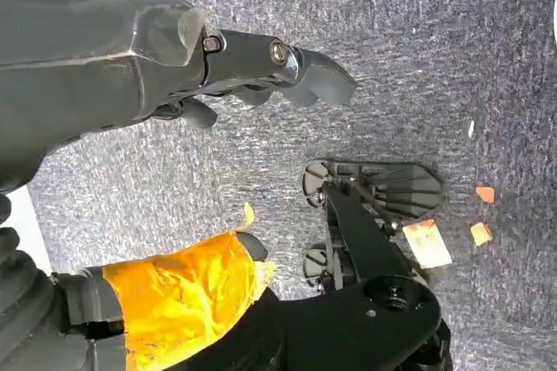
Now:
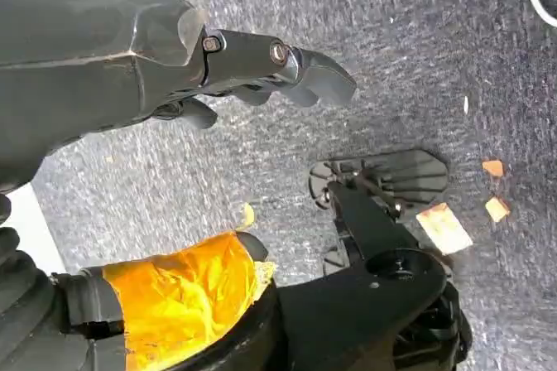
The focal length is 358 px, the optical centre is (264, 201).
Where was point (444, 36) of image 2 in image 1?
[463, 56]
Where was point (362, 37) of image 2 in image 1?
[381, 42]
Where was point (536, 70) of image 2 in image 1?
[545, 107]
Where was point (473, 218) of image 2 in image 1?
[457, 238]
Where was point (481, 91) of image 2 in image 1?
[488, 118]
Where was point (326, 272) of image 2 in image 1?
[306, 270]
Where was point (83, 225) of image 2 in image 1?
[62, 183]
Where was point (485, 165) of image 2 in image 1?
[478, 190]
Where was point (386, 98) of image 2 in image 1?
[394, 108]
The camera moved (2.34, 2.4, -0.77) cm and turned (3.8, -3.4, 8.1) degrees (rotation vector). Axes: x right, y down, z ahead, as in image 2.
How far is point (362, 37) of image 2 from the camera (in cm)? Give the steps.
In image 1: (381, 42)
Lens distortion: small
With the camera's turn undone = (381, 42) rotated by (-3.8, 3.4, -8.1) degrees = (379, 51)
Parallax in x = 379 − 362 = 17 px
Pixels from centre = 379 − 264 = 115 px
Depth = (focal length × move right − pixels from centre × move ahead) ÷ parallax = (358 × 2.34 − 115 × (-0.77)) ÷ 17 = (837.72 − (-88.55)) ÷ 17 = 926.27 ÷ 17 = 54.5 cm
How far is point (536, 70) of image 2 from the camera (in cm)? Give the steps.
In image 1: (545, 107)
Lens distortion: small
With the camera's turn undone = (545, 107) rotated by (-3.8, 3.4, -8.1) degrees = (560, 87)
Parallax in x = 560 − 536 = 24 px
Pixels from centre = 560 − 264 = 296 px
Depth = (focal length × move right − pixels from centre × move ahead) ÷ parallax = (358 × 2.34 − 296 × (-0.77)) ÷ 24 = (837.72 − (-227.92)) ÷ 24 = 1065.64 ÷ 24 = 44.4 cm
